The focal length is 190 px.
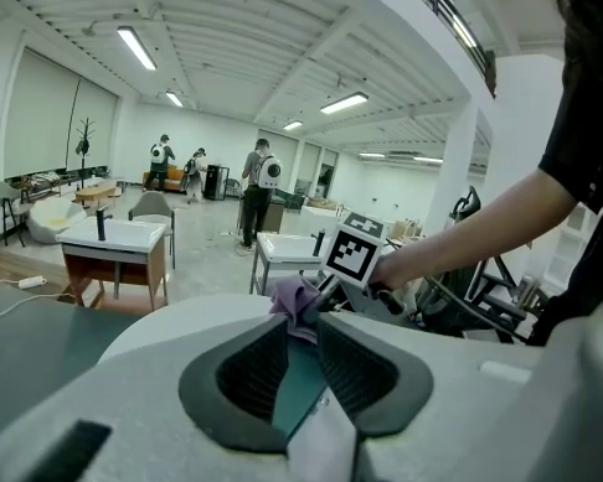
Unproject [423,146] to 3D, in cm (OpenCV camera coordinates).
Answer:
(302.2, -226.0, 375.9)

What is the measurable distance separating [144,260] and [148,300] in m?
0.672

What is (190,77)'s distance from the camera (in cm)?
262.9

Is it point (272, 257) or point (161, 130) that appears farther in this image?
point (161, 130)

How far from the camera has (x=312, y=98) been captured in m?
3.112

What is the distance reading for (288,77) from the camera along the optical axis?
7.364ft

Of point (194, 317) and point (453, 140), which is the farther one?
point (453, 140)

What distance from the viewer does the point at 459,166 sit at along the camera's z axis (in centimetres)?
153.3

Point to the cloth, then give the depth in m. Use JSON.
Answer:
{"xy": [299, 304], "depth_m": 0.305}

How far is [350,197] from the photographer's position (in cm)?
500.6

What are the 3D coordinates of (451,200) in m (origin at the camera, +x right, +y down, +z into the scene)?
(1.569, -0.397, 1.622)

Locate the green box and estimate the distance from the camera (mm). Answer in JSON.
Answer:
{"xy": [299, 378], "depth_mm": 240}

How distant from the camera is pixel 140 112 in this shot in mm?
3507

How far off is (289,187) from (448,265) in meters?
5.100

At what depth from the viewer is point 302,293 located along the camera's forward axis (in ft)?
1.005

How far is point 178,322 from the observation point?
0.337m

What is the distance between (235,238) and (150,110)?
4.663m

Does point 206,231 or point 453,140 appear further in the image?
point 206,231

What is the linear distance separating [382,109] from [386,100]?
0.426 meters
